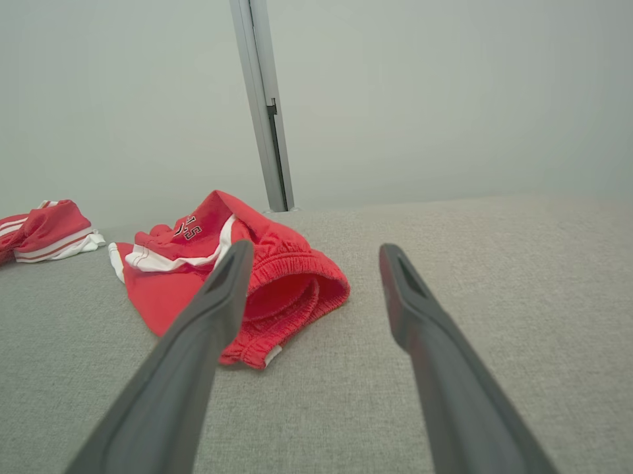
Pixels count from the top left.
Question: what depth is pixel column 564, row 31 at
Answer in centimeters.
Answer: 55.9cm

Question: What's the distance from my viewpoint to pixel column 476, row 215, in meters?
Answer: 0.414m

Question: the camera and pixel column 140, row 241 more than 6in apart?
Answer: yes

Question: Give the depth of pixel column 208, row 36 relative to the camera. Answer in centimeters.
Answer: 63.2cm

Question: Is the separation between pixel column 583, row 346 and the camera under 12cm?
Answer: no

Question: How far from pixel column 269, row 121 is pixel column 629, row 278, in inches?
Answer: 25.8in

